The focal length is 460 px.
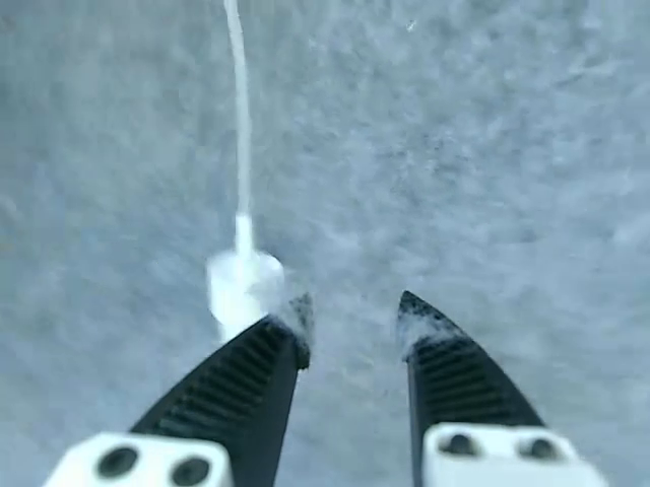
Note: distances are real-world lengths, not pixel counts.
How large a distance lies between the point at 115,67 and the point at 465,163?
0.368ft

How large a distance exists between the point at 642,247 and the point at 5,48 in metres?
0.21

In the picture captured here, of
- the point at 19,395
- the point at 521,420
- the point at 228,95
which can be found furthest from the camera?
the point at 19,395

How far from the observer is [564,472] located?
0.07 metres

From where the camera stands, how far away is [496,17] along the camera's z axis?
124mm

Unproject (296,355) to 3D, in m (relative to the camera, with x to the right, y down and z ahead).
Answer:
(-0.008, 0.030, 0.123)

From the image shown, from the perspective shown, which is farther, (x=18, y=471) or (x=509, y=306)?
(x=18, y=471)

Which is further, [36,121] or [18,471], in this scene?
[18,471]

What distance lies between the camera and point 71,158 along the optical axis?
0.16m

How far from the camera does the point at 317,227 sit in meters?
0.15

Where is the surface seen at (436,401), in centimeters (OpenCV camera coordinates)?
(2.2, 3.2, 9.3)

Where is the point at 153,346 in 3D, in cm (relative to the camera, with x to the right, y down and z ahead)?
(-6.7, 4.1, 18.0)

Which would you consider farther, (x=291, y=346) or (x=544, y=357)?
(x=544, y=357)

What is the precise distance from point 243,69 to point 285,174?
34mm

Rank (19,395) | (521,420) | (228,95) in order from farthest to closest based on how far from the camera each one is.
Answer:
(19,395) → (228,95) → (521,420)

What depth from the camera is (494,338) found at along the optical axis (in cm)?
15.9

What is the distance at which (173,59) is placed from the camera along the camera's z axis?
0.460 ft

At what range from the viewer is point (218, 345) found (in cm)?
17.6

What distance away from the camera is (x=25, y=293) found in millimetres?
179

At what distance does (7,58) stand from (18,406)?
5.75 inches

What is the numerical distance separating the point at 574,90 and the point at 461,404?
0.304ft

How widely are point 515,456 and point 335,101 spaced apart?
10.3 cm

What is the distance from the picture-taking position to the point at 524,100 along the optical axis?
0.427ft
